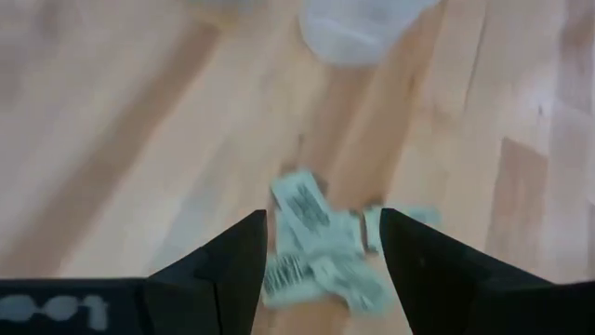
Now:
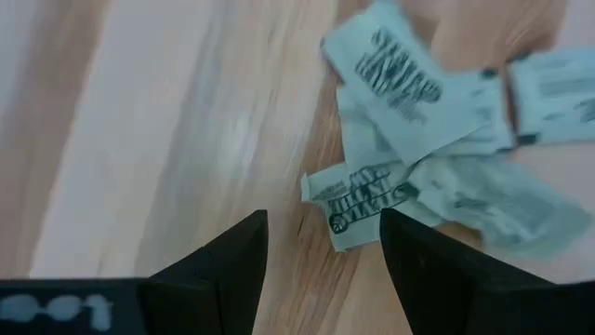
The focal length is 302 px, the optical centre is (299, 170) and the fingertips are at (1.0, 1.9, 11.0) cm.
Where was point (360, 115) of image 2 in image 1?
[287, 227]
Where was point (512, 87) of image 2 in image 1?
[365, 222]
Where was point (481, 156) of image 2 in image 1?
[348, 257]
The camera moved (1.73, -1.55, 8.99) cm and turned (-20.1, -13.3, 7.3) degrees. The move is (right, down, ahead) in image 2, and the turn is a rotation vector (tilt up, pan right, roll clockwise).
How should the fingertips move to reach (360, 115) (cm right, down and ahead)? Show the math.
Same point in image 1: (287, 227)
Lens distortion: small
With the camera's turn undone = (287, 227) rotated by (20.1, 13.3, -7.3) degrees = (359, 116)
Disparity in x = 359 - 360 = -1 px, too small to triangulate
Estimated depth ≈ 11.0 cm
Right of the camera = (x - centre x) · depth / focal length = (360 - 299) · 11.0 / 302 = 2.2 cm
Down from the camera = (y - centre y) · depth / focal length = (115 - 170) · 11.0 / 302 = -2.0 cm
Offset = (right, down, depth) - fingertips = (2.2, -2.0, 11.0) - (1.0, 1.9, 11.0) = (1.2, -3.9, 0.0) cm
Between the fingers? no
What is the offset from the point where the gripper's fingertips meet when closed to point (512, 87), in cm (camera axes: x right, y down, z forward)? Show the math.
Same point in image 1: (365, 222)
Lens distortion: small
With the camera's turn undone = (365, 222) rotated by (20.1, 13.3, -7.3) degrees = (445, 100)
Disparity in x = 445 - 512 = -67 px
Pixels from centre = 445 - 299 = 146 px
Depth = (focal length · move right - pixels from centre · move ahead) / disparity = (302 · 1.73 - 146 · 8.99) / (-67) = (522.46 - 1312.54) / (-67) = -790.08 / (-67) = 11.8 cm
Right of the camera = (x - centre x) · depth / focal length = (512 - 299) · 11.8 / 302 = 8.3 cm
Down from the camera = (y - centre y) · depth / focal length = (87 - 170) · 11.8 / 302 = -3.2 cm
Offset = (right, down, depth) - fingertips = (8.3, -3.2, 11.8) - (1.0, 1.9, 11.0) = (7.3, -5.1, 0.8) cm
Between the fingers? no
